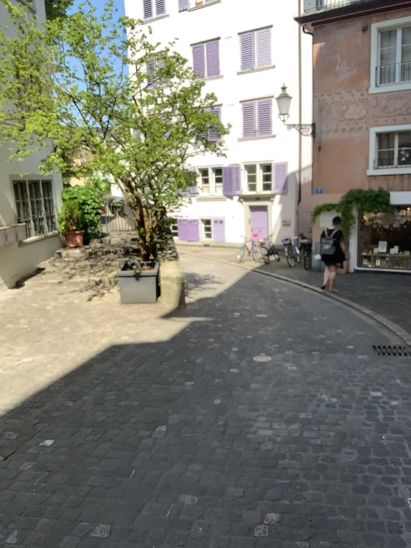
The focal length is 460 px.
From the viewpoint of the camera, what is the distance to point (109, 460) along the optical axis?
2.89 m

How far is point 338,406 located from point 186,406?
1.18 m

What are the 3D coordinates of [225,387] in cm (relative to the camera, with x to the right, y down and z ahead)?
(16, 101, 406)

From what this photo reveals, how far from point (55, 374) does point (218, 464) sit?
2.38m

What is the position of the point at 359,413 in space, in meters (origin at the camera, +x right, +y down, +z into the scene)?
(1.14, 1.04, 3.42)

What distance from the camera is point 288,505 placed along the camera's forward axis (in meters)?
2.35

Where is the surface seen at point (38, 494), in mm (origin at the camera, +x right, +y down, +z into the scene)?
(-929, 1229, 2557)

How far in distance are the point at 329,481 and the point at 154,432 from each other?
1.26 metres

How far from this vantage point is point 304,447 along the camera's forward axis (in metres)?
2.94

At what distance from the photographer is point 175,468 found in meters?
2.76

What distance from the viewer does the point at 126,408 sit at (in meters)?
3.67

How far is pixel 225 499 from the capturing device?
244 centimetres

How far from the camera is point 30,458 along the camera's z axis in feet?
9.75

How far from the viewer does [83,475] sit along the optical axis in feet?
8.97

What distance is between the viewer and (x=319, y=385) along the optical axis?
4016 millimetres
